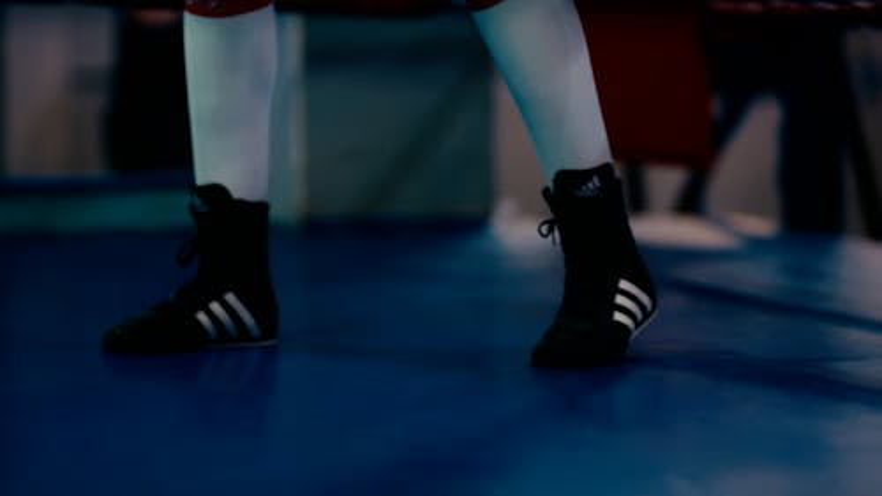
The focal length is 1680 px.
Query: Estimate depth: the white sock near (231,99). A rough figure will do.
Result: 245 centimetres
